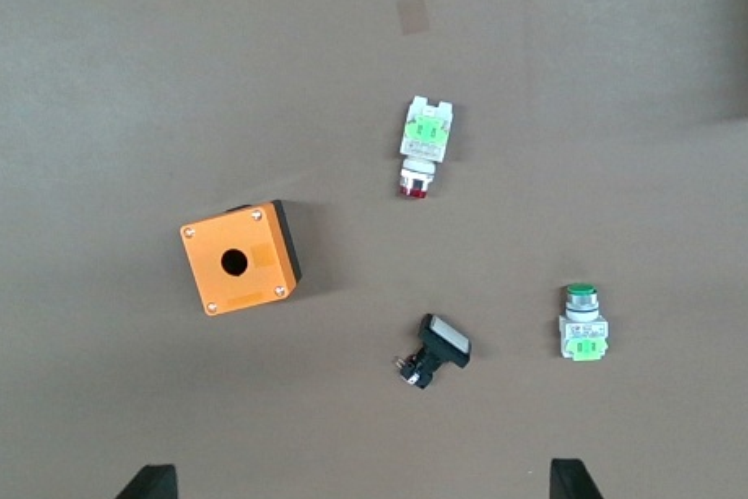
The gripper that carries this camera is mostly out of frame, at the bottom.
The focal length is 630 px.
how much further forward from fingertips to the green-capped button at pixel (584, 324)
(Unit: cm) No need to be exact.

Approximately 38 cm.

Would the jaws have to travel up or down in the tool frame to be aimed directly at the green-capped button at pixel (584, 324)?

Down.

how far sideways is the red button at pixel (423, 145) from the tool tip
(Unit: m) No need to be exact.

0.02 m right.

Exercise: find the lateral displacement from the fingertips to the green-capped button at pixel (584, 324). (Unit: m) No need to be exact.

0.16 m right.

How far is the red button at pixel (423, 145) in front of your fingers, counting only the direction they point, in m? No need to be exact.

Approximately 0.37 m.

